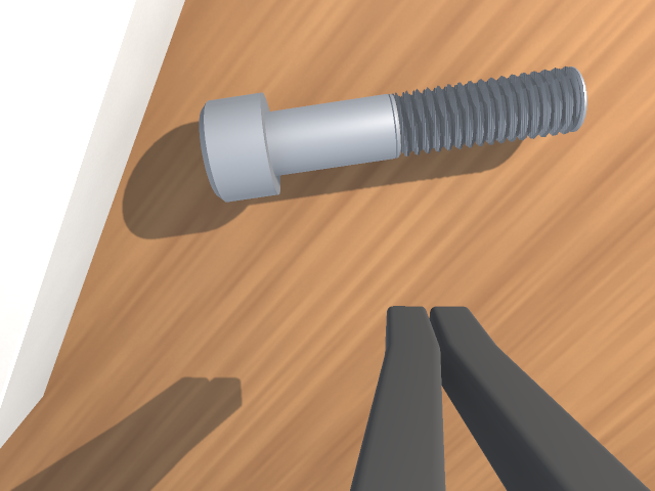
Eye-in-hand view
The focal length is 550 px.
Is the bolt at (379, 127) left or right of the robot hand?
Left
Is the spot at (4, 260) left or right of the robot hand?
Left
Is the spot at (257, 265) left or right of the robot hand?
Left
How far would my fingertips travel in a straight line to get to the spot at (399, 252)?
6.1 cm
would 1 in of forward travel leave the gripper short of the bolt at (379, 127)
Yes
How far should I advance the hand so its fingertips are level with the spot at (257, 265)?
6.0 cm
